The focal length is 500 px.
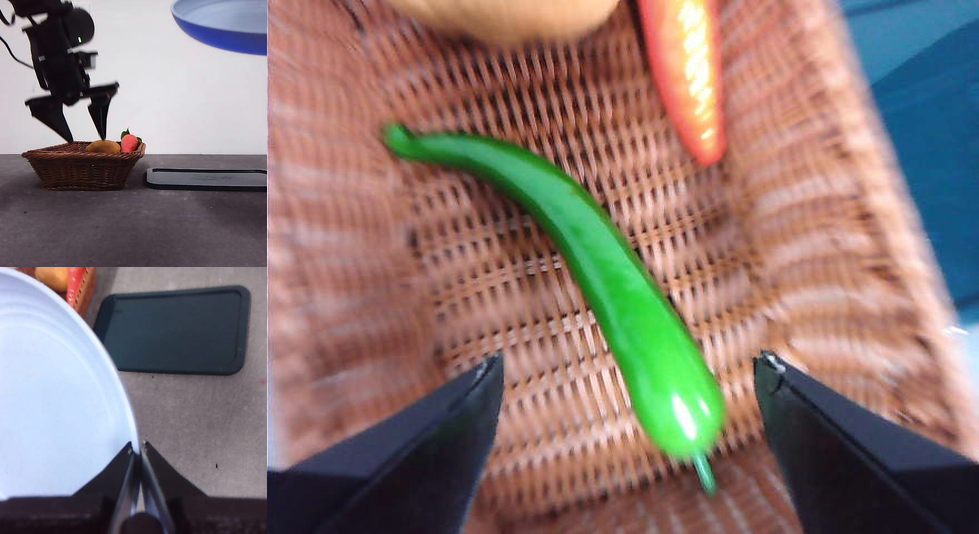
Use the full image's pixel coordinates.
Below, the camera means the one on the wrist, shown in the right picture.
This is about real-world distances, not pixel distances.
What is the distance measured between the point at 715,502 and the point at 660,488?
0.077ft

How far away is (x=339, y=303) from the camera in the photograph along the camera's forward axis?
0.159 meters

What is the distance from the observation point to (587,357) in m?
0.205

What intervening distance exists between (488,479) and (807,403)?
14.1 centimetres

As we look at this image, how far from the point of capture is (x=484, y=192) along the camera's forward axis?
0.688 ft

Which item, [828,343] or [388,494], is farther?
[828,343]

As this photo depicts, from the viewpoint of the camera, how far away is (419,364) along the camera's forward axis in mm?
183

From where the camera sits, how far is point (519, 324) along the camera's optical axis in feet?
0.669

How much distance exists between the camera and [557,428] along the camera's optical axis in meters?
0.200

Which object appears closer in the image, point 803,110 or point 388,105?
point 803,110

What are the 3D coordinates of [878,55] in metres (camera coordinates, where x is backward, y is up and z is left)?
(-0.247, 0.104, -0.120)

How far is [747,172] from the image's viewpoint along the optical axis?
0.207 metres

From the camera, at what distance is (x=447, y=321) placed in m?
0.199

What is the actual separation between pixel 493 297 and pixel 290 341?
0.237 feet

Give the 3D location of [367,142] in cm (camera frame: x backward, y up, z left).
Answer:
(-19.3, 4.8, 10.0)

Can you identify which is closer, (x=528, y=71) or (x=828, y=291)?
(x=828, y=291)

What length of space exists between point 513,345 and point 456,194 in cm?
6.6

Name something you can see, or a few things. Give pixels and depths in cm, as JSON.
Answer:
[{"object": "green pepper", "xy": [599, 273], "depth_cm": 18.0}]
